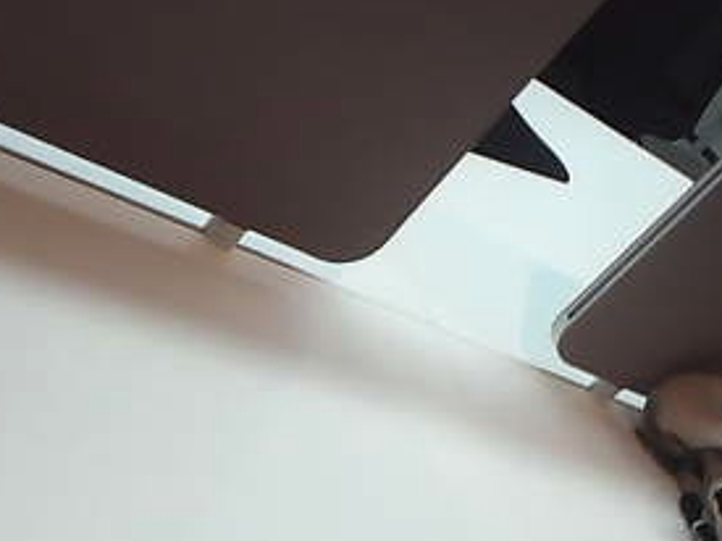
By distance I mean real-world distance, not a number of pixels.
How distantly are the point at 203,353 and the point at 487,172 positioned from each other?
24.48 inches

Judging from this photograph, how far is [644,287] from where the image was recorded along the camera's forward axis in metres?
0.931

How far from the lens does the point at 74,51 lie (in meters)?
0.658

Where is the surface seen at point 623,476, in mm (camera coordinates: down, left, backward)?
(165, -211, -934)

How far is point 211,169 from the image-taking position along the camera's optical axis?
0.733m

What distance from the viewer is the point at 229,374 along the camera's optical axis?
685 mm

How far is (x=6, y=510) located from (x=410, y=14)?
1.152 ft

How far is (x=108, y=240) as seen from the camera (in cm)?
70.9

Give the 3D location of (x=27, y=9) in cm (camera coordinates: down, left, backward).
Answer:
(-12.9, 16.6, -63.6)

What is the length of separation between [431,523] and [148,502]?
204 mm

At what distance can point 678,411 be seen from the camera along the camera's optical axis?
988 mm

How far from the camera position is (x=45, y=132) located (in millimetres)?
690

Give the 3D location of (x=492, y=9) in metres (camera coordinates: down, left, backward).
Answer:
(-0.147, -0.075, -0.698)

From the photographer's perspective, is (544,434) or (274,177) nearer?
(274,177)

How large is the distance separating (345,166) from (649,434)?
0.419m

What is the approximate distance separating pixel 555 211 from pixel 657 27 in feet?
5.703

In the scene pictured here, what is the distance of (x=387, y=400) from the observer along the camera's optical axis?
778mm

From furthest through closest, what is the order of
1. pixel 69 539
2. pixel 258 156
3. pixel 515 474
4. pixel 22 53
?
pixel 515 474
pixel 258 156
pixel 22 53
pixel 69 539

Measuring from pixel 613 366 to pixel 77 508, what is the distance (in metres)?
0.567

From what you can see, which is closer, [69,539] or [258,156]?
[69,539]

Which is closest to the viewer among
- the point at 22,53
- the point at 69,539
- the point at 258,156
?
the point at 69,539

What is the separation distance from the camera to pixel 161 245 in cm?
74.0
